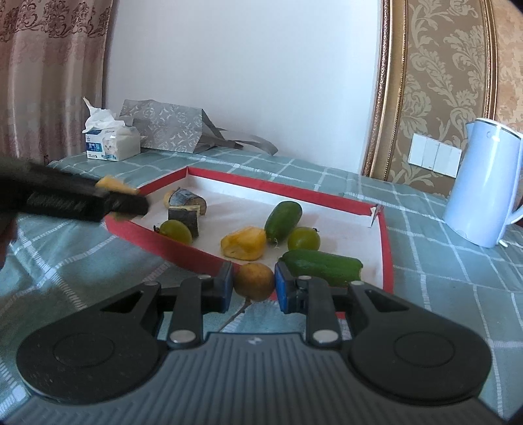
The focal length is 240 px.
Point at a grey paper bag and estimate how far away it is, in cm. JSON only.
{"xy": [163, 130], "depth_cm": 59.0}
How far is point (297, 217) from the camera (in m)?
0.297
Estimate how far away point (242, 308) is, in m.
0.187
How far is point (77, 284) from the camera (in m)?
0.178
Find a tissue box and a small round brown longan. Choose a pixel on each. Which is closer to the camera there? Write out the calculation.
Tissue box: pixel (111, 145), depth ≈ 49.9 cm
Small round brown longan: pixel (254, 280), depth ≈ 12.4 cm
Comparison: 12.4 < 49.9
Closer to the camera: small round brown longan
